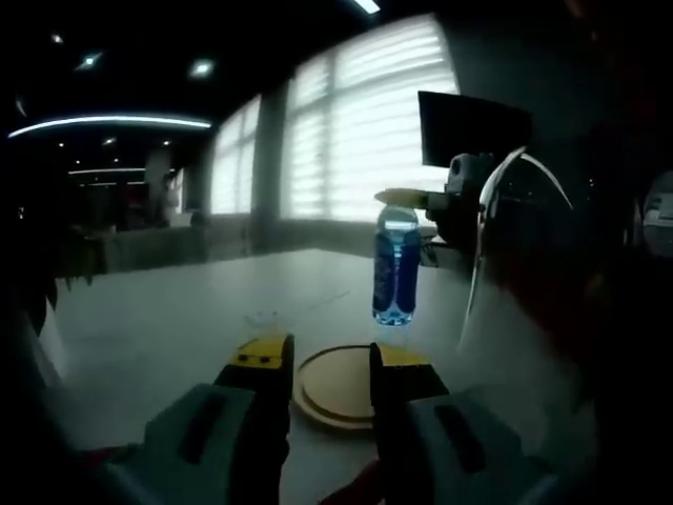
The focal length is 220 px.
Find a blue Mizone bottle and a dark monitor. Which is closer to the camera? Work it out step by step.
Blue Mizone bottle: pixel (398, 236), depth ~ 29.6 cm
Dark monitor: pixel (459, 125), depth ~ 79.8 cm
Depths: 29.6 < 79.8
Closer: blue Mizone bottle
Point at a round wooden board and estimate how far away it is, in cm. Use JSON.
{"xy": [332, 379], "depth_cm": 24.3}
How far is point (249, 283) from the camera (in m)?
0.67
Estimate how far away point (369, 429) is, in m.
0.16
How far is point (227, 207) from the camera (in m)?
3.12
